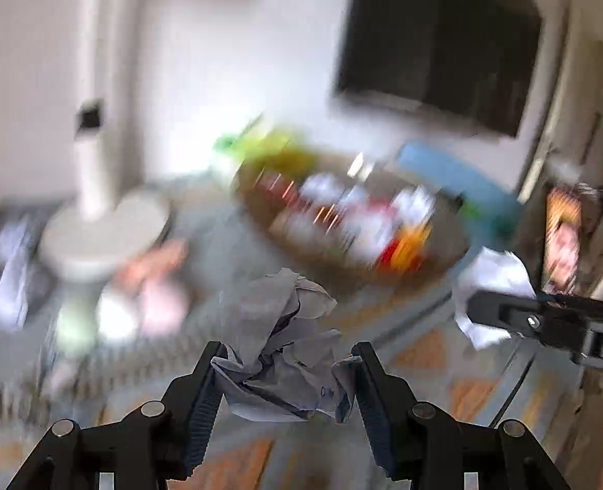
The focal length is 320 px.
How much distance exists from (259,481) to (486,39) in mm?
882

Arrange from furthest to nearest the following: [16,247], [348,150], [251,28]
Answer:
[348,150] → [251,28] → [16,247]

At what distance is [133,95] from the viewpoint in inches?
13.41

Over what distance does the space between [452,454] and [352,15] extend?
48.1cm

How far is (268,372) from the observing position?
0.082m

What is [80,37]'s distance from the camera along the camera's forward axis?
0.667 ft

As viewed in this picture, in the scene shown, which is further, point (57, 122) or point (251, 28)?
point (251, 28)

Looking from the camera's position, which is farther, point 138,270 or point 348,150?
point 348,150

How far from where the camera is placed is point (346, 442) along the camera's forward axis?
0.593 feet

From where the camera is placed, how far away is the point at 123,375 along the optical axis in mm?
187

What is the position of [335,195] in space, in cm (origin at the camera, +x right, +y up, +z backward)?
(4.0, 5.9, -37.0)

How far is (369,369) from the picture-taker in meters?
0.090

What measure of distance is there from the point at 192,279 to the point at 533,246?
20.33 inches

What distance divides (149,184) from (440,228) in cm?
39.9

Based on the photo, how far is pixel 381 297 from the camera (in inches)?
12.25

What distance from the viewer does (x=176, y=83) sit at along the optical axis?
367mm

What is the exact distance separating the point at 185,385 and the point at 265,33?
0.478 metres

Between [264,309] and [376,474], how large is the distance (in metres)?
0.160

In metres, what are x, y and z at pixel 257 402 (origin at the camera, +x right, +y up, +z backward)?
(-0.012, -0.043, -0.078)

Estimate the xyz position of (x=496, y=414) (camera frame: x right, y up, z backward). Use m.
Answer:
(0.173, -0.142, -0.208)

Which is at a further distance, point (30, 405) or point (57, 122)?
point (57, 122)

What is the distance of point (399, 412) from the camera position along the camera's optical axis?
0.230ft

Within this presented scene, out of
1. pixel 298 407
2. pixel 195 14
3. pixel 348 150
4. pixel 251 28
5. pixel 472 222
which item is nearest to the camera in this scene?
pixel 298 407
